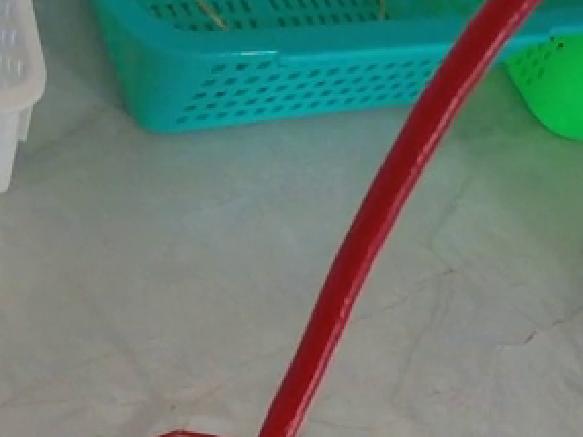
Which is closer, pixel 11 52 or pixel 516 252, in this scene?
pixel 11 52

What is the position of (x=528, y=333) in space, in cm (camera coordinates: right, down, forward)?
(12.4, 6.1, 42.7)

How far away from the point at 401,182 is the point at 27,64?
0.852 ft

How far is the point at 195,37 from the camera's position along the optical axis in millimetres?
305

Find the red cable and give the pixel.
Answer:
(418, 154)

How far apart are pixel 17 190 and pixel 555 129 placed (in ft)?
1.056

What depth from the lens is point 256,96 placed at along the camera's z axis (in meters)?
0.383

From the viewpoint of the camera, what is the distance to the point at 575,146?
51.6 centimetres

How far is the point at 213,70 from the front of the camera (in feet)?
1.106

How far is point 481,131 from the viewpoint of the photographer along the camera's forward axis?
492 mm

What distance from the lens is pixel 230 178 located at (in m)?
0.408

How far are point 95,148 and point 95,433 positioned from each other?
0.142 m

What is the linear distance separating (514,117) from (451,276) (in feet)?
0.439

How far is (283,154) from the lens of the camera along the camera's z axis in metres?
0.429

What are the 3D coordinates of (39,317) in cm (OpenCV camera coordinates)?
(-10.7, 4.2, 33.5)

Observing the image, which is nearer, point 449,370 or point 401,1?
point 449,370

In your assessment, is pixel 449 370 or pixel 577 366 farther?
pixel 577 366

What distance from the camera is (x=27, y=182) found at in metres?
0.366
